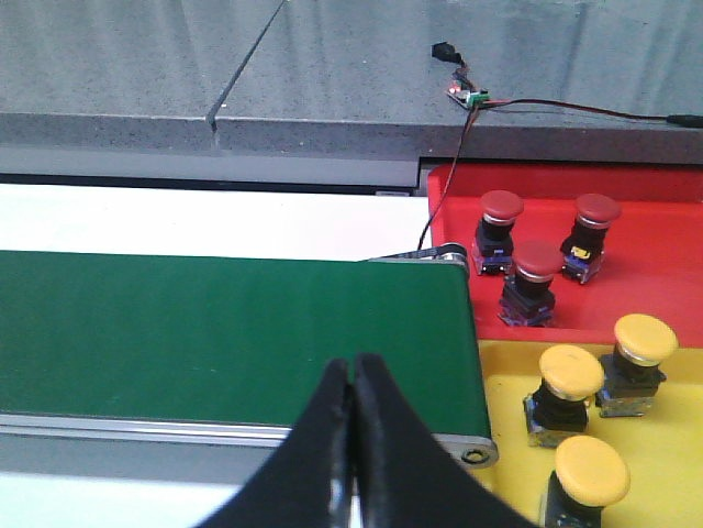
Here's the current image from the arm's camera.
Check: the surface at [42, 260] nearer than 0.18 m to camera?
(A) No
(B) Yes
(A)

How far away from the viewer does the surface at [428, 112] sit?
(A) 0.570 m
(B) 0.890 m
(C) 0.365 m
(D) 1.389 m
(A)

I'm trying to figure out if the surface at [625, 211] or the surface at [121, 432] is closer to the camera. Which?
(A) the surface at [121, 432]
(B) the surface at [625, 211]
(A)

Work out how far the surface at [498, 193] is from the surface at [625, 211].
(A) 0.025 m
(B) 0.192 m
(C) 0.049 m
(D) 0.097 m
(B)

